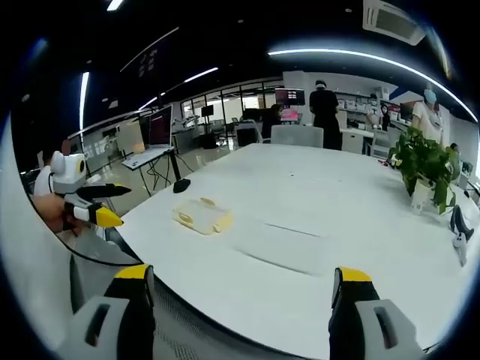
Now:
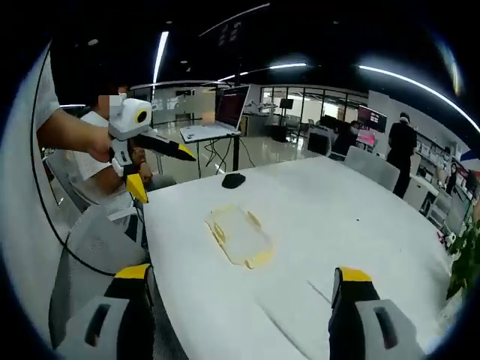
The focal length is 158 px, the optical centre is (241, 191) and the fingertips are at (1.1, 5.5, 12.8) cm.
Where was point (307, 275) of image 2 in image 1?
[264, 220]
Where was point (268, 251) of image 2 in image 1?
[225, 215]
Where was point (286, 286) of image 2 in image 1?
[251, 232]
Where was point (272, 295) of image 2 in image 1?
[243, 241]
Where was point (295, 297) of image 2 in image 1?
[261, 235]
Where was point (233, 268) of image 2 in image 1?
[205, 237]
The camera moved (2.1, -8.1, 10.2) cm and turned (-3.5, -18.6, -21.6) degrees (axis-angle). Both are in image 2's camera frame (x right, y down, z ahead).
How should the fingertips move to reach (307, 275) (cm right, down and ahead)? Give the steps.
Match in image 1: (264, 220)
Lens distortion: too large to triangulate
Depth ~ 27.5 cm
Right of the camera ~ 13.9 cm
Down from the camera ~ 17.6 cm
From the fingertips = (right, down, depth) - fingertips = (13.9, 17.6, 27.5) - (1.1, 5.5, 12.8) = (12.8, 12.1, 14.7) cm
If I closed now, would that point be between the fingertips? no
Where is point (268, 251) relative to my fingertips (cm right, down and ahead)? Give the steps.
Match in image 1: (225, 215)
Lens distortion: small
Corrected for the turn = (225, 215) rotated by (3.5, 18.6, 21.6) degrees = (270, 208)
Parallax in y = 208 - 251 = -43 px
Pixels from centre = 208 - 191 = 17 px
Depth = (focal length * move down - pixels from centre * move ahead) / parallax = (158 * (-8.1) - 17 * 10.2) / (-43) = (-1279.8 - 173.4) / (-43) = -1453.2 / (-43) = 33.8 cm
Right of the camera ~ 6.1 cm
Down from the camera ~ 13.5 cm
From the fingertips = (right, down, depth) - fingertips = (6.1, 13.5, 33.8) - (1.1, 5.5, 12.8) = (5.0, 8.0, 21.0) cm
If I closed now, would that point be between the fingertips? no
